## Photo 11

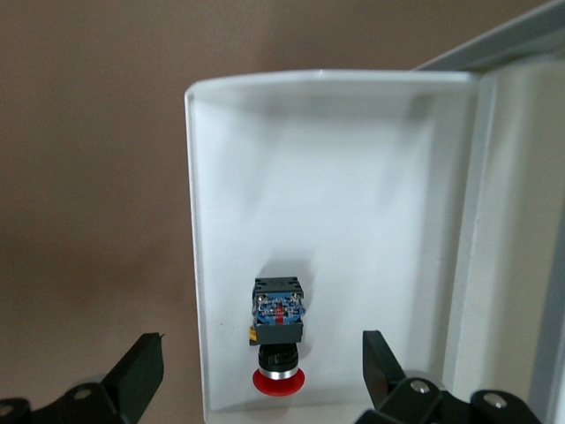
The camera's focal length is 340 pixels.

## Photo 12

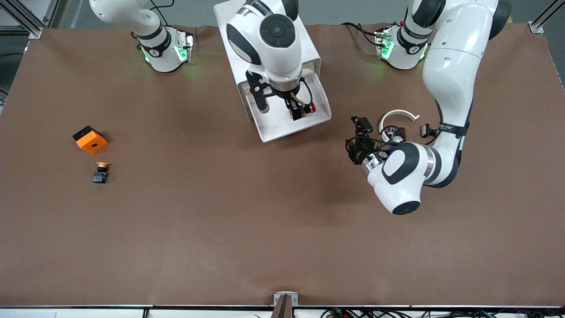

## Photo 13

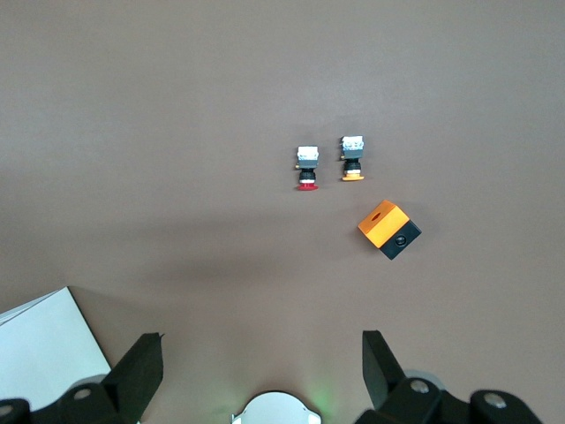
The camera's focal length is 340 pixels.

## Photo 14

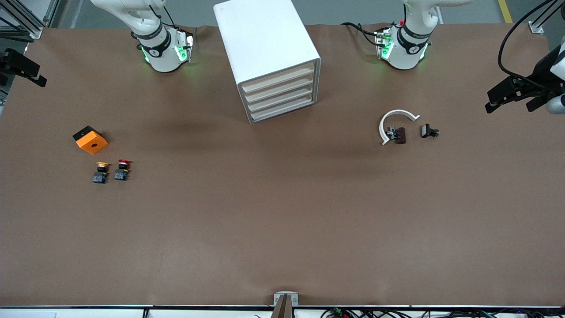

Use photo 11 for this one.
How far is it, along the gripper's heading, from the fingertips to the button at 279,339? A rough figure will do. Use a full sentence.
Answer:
Ignoring sideways offset, the button at 279,339 is ahead of the fingertips along the tool axis by 7 cm.
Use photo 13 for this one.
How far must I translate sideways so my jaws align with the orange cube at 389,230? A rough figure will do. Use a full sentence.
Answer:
The left-right offset of the orange cube at 389,230 with respect to the end effector is 19 cm to the right.
